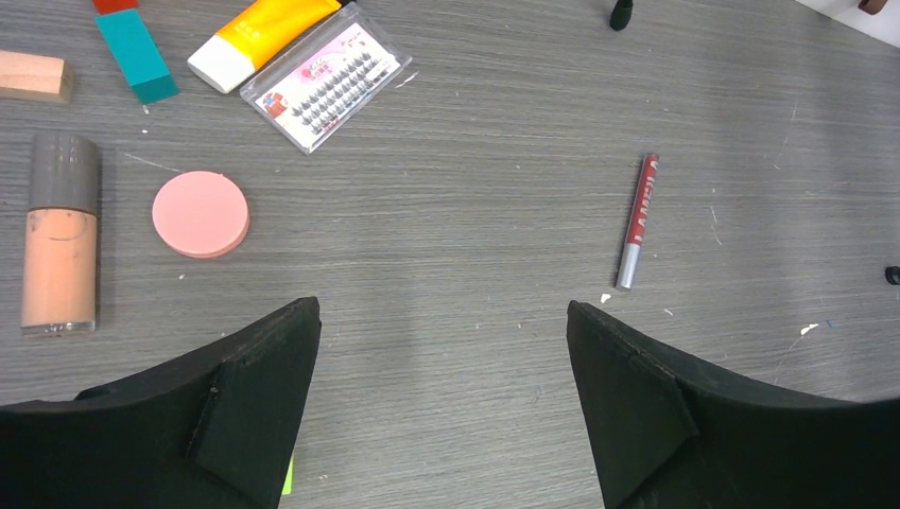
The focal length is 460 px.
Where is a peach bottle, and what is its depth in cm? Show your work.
Pixel: (64, 207)
Edge pixels: (57, 334), (64, 134)
Apparent size = √((64 − 57)² + (334 − 134)²) = 200 px
Real size ≈ 11.6 cm
Depth = focal length × real size ÷ apparent size = 460 × 11.6 ÷ 200 = 26.7 cm
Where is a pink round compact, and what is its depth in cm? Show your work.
Pixel: (201, 214)
Edge pixels: (200, 171), (200, 257)
Apparent size = 257 − 171 = 86 px
Real size ≈ 5.6 cm
Depth = focal length × real size ÷ apparent size = 460 × 5.6 ÷ 86 = 30.0 cm
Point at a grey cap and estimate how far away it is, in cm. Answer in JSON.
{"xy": [64, 153], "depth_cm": 26.3}
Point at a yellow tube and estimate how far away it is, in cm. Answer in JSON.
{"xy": [248, 41], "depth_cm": 31.4}
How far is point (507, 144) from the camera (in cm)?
38.2
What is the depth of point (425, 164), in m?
0.36
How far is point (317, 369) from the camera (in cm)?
30.6
